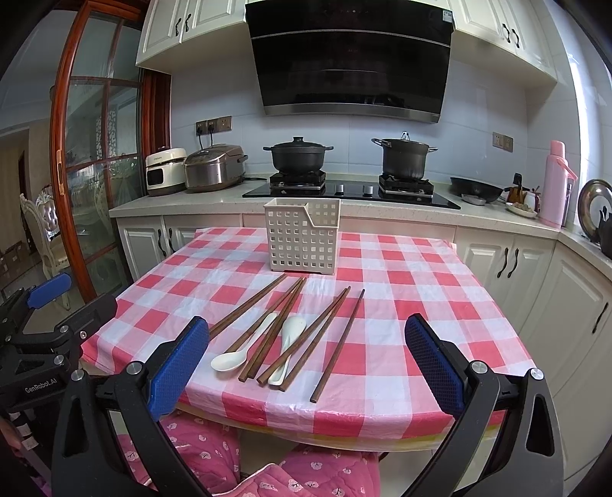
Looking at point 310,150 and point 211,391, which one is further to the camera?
point 310,150

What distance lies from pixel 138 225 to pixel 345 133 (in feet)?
3.753

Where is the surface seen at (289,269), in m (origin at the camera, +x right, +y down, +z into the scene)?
(-0.039, 0.036, 0.510)

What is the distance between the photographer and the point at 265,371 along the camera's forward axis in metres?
0.265

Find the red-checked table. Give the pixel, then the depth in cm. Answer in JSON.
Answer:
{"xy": [421, 306], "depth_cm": 38.7}

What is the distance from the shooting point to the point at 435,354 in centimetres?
7.8

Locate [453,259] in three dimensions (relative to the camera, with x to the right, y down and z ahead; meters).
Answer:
(0.398, 0.018, 0.559)

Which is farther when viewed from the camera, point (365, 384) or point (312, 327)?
point (312, 327)

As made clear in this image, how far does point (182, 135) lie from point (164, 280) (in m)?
1.252

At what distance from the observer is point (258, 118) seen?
1168 millimetres

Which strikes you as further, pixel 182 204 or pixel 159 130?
pixel 159 130

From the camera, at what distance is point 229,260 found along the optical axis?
56.7 cm

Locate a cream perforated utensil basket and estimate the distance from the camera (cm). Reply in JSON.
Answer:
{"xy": [302, 239], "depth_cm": 47.4}

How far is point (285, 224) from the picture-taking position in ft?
1.533

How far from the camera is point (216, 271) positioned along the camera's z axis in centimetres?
51.7

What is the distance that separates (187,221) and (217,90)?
91.0 centimetres

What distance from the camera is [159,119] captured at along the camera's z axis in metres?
1.168

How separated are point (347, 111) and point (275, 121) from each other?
0.404 m

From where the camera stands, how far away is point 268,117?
116.0 cm
